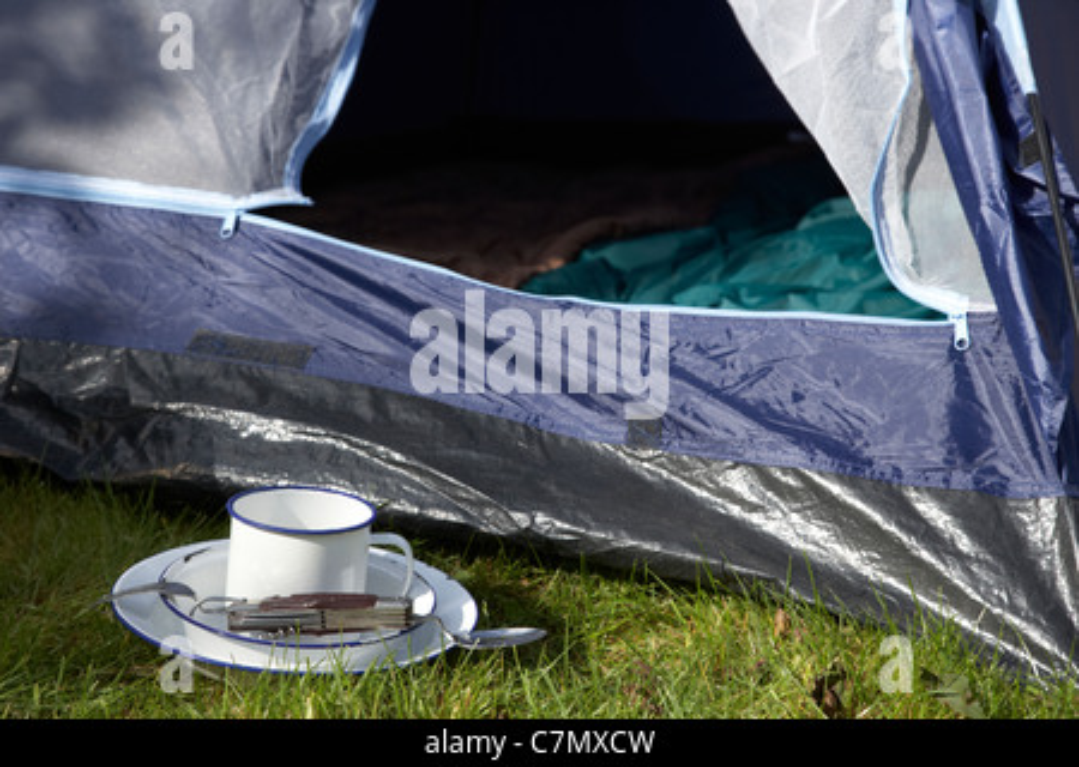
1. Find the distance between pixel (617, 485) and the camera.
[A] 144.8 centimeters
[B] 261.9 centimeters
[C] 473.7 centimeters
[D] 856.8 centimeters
A
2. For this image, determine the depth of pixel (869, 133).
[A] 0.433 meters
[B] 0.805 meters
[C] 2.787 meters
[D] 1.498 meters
D
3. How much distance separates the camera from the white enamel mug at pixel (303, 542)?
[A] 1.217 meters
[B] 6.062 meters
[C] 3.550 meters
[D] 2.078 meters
A
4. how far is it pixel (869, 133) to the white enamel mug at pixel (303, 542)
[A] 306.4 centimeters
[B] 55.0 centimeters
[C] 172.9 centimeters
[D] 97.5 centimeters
B
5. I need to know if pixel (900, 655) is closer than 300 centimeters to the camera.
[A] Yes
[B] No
A
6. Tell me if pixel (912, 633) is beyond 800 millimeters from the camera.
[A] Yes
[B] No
A
